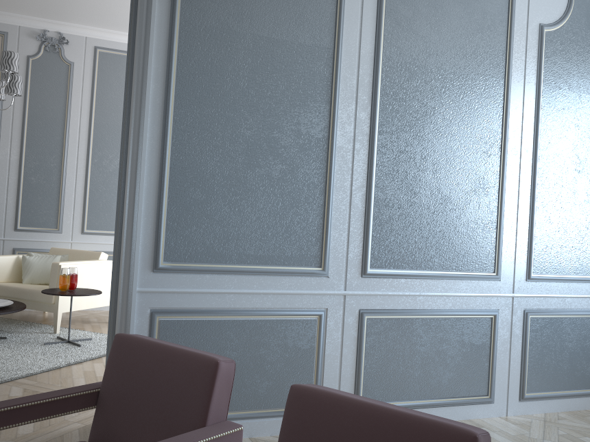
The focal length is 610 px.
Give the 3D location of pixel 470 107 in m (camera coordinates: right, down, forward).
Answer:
(0.93, -0.60, 3.19)

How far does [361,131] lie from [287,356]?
114cm

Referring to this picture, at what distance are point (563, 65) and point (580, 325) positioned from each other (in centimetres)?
150

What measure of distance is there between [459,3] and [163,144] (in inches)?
68.3

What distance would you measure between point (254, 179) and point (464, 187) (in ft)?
3.80

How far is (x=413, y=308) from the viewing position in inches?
122

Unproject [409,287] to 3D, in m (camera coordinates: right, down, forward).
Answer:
(0.58, 0.34, 3.08)

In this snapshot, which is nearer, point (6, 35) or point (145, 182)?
point (145, 182)

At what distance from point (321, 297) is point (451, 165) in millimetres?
985

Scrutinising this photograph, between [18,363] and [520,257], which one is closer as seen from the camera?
[520,257]

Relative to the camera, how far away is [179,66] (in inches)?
104

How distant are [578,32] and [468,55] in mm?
804

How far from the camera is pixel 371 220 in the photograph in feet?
9.79

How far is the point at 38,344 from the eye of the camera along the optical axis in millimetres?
4354

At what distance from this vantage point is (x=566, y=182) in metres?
3.45

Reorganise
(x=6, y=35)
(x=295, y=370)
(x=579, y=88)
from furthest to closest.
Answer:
1. (x=6, y=35)
2. (x=579, y=88)
3. (x=295, y=370)

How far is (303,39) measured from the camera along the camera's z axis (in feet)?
9.31

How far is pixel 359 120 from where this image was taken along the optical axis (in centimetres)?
295

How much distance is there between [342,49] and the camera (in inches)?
115

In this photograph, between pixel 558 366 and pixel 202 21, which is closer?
pixel 202 21

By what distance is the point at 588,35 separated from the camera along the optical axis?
3488 mm

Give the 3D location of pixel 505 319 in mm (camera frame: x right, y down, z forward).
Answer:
(1146, 538, 3307)

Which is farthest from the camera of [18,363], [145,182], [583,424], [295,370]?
[18,363]
